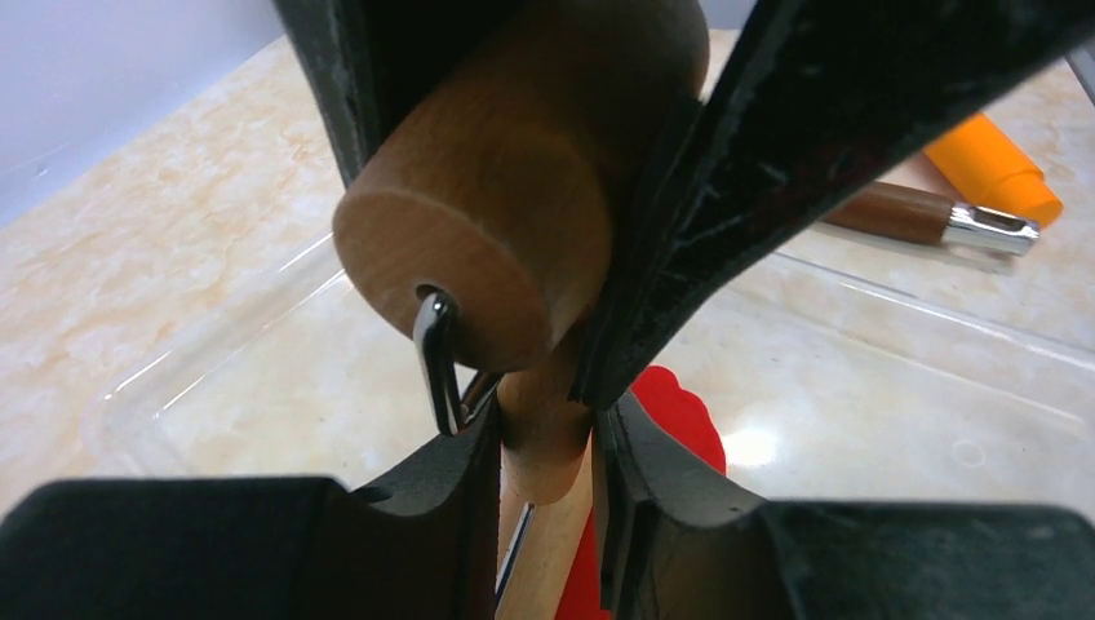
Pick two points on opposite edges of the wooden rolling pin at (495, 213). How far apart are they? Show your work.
Physical size ≈ 2.6 cm
Opposite edges: (361, 170), (610, 250)
Apparent size = √((610 - 361)² + (250 - 170)²) = 262 px
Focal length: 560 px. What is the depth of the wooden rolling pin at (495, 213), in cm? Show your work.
Depth = focal length × physical size / apparent size = 560 × 2.6 / 262 = 5.6 cm
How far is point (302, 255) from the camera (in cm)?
33.7
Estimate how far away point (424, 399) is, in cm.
25.6
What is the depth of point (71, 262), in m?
0.36
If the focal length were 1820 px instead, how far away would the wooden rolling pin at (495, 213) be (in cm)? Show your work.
Depth = focal length × physical size / apparent size = 1820 × 2.6 / 262 = 18.1 cm
